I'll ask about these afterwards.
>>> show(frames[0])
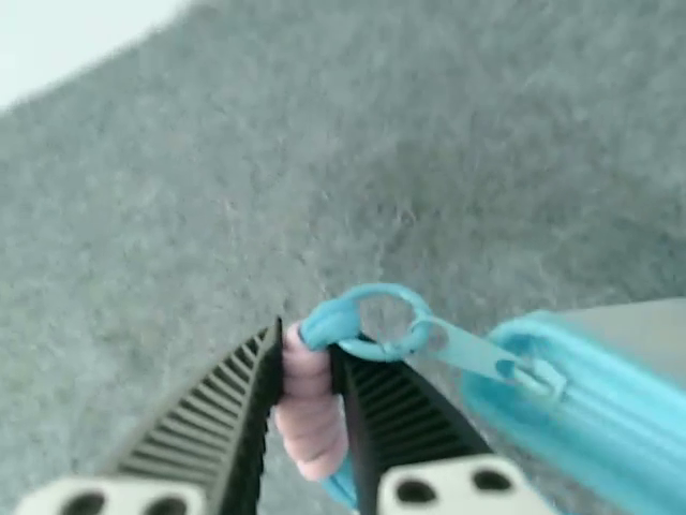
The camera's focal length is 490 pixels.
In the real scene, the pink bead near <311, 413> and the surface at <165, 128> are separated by 221 mm, point to point.
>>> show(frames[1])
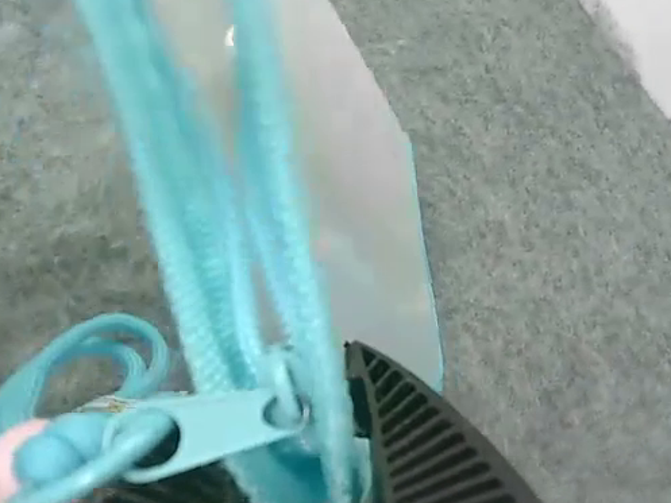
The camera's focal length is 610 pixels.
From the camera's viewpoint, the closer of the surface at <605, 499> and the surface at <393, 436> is the surface at <393, 436>.
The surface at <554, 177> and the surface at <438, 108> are 77 mm apart.
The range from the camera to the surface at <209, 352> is 101 mm.
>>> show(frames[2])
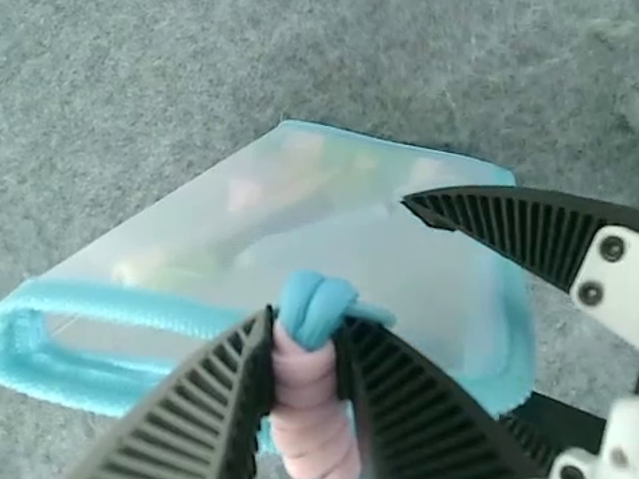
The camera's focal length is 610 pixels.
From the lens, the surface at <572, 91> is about 291 mm away.
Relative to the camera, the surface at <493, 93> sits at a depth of 299 mm.
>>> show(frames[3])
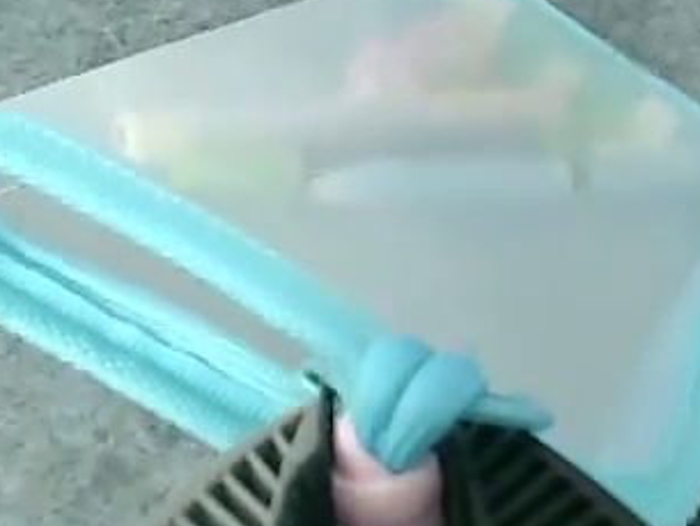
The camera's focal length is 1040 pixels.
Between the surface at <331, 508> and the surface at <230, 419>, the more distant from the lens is the surface at <230, 419>.
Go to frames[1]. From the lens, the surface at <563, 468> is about 286 mm away.
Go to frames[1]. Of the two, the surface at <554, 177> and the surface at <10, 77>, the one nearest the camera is the surface at <10, 77>.
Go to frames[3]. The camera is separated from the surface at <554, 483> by 111 mm.
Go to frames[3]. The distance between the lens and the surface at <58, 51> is 297 mm.
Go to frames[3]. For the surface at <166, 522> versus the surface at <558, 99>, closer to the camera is the surface at <166, 522>.
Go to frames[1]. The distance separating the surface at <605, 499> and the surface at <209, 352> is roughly 258 mm.
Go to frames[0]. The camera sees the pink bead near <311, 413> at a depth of 126 mm.
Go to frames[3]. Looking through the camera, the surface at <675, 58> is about 281 mm away.
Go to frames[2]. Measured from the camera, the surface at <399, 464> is 87 mm away.
